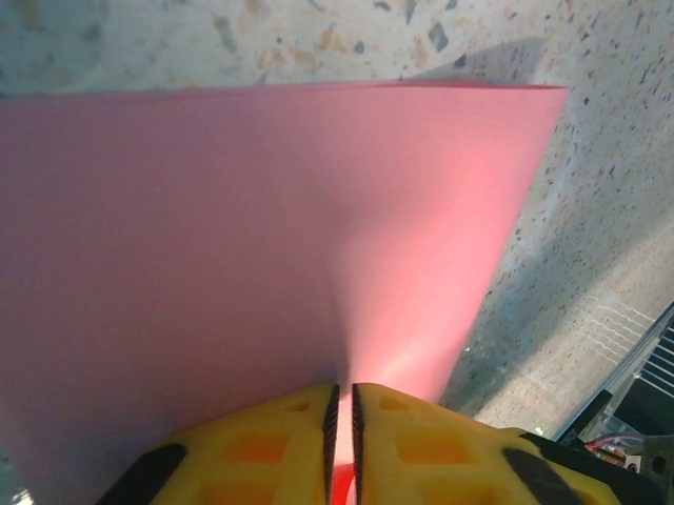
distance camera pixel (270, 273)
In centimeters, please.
6.4
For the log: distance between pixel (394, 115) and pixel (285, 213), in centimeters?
2.3
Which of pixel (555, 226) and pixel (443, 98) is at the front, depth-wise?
pixel (443, 98)
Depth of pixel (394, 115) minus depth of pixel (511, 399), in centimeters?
-14.0
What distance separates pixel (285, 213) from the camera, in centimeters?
6.0
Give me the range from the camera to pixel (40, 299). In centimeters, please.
4.5
